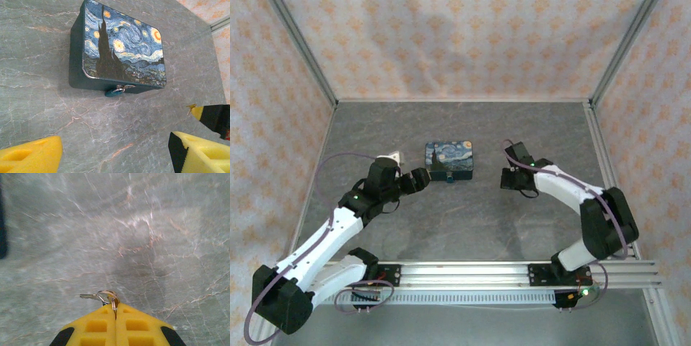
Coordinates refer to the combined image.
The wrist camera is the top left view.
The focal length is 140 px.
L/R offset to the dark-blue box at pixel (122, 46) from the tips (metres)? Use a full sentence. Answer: Relative to the jaws, the side-to-side position of the dark-blue box at pixel (122, 46) is 0.011 m to the right.
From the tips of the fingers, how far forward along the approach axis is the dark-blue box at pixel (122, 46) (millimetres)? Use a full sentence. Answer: The axial distance from the jaws to the dark-blue box at pixel (122, 46) is 167 mm.
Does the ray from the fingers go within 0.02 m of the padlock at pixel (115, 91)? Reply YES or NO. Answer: NO
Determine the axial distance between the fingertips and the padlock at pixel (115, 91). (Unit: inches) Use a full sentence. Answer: The axial distance from the jaws to the padlock at pixel (115, 91) is 6.3 in.
